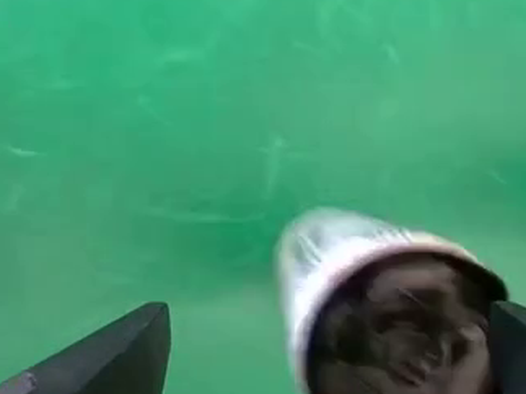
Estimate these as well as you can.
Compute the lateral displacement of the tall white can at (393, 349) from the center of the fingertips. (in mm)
13 millimeters right
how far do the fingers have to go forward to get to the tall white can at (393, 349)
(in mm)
12 millimeters
